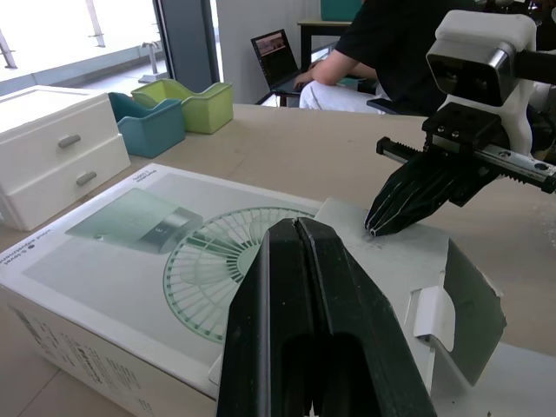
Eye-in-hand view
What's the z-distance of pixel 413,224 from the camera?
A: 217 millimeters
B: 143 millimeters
A: 217 millimeters
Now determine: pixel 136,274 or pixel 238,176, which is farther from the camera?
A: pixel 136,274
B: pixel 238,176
B: pixel 238,176
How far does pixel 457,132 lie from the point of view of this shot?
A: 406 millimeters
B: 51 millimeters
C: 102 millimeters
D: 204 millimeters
D: 204 millimeters
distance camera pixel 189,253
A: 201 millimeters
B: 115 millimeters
A: 201 millimeters
